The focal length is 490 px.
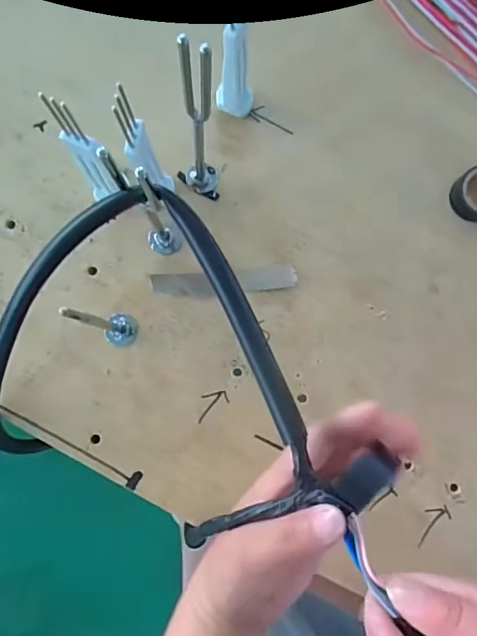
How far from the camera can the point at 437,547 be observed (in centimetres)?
36.9

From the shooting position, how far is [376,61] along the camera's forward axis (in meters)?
0.386

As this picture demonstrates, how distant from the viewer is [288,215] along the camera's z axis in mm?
394

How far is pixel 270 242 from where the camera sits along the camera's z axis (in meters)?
0.389

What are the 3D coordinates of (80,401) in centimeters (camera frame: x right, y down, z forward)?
(-12.2, 6.4, 37.5)

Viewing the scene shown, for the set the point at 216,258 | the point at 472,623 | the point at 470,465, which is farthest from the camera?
the point at 470,465

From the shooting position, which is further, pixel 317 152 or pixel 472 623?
pixel 317 152

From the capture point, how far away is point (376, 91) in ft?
1.273

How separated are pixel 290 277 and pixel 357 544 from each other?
205mm

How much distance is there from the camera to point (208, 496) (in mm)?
371

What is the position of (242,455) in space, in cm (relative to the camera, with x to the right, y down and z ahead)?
(0.3, 10.6, 37.3)

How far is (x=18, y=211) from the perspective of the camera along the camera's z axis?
387 millimetres

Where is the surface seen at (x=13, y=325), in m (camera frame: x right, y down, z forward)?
(-0.145, 0.005, 0.313)

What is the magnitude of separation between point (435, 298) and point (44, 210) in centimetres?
31.8

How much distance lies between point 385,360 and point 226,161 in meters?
0.203

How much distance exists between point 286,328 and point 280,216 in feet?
0.300

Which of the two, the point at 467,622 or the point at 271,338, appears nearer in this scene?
the point at 467,622

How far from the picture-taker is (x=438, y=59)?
1.296 ft

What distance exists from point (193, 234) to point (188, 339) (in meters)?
0.131

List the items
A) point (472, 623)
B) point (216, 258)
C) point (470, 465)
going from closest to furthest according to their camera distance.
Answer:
1. point (472, 623)
2. point (216, 258)
3. point (470, 465)

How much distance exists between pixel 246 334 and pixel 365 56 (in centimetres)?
27.0

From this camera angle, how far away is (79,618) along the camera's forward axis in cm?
113.6

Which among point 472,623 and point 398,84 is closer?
point 472,623
